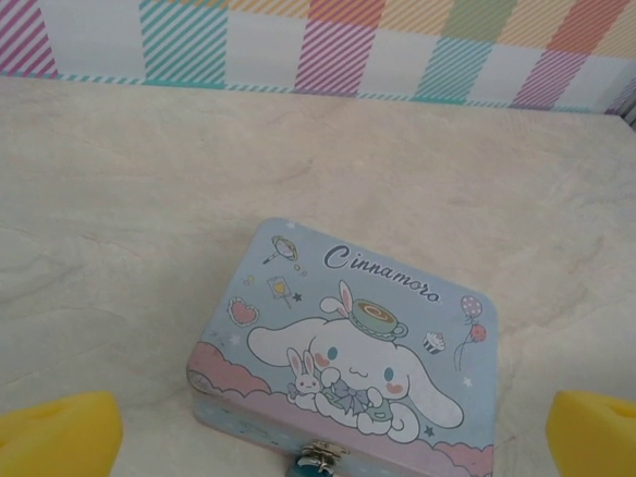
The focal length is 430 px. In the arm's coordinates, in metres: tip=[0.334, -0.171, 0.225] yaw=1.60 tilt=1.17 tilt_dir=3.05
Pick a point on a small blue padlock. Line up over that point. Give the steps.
Small blue padlock: at (309, 471)
Where the gripper would land: below the picture
Gap right in the picture ≈ 0.033 m
Gap up in the picture ≈ 0.031 m
Picture right, in the arm's axes = (cos(yaw), sin(yaw)) = (cos(1.60), sin(1.60)) = (-0.029, 1.000)
Picture up, in the arm's axes = (-sin(yaw), cos(yaw)) = (-1.000, -0.029)
Move = gap right * picture right + gap up * picture up = 0.033 * (-0.029, 1.000) + 0.031 * (-1.000, -0.029) = (-0.032, 0.032) m
New position = tip + move = (0.334, -0.171) + (-0.032, 0.032) = (0.302, -0.139) m
Length of the move = sqrt((-0.032)^2 + 0.032^2) = 0.045 m
Lined up before moving (within 0.02 m)? 0.045 >= 0.02, so no
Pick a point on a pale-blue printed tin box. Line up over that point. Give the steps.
Pale-blue printed tin box: at (358, 317)
Where the gripper would land: below the picture
Gap right in the picture ≈ 0.051 m
Gap up in the picture ≈ 0.108 m
Picture right, in the arm's axes = (cos(yaw), sin(yaw)) = (cos(1.60), sin(1.60)) = (-0.029, 1.000)
Picture up, in the arm's axes = (-sin(yaw), cos(yaw)) = (-1.000, -0.029)
Move = gap right * picture right + gap up * picture up = 0.051 * (-0.029, 1.000) + 0.108 * (-1.000, -0.029) = (-0.109, 0.048) m
New position = tip + move = (0.334, -0.171) + (-0.109, 0.048) = (0.225, -0.123) m
Length of the move = sqrt((-0.109)^2 + 0.048^2) = 0.119 m
Lined up before moving (within 0.02 m)? 0.119 >= 0.02, so no
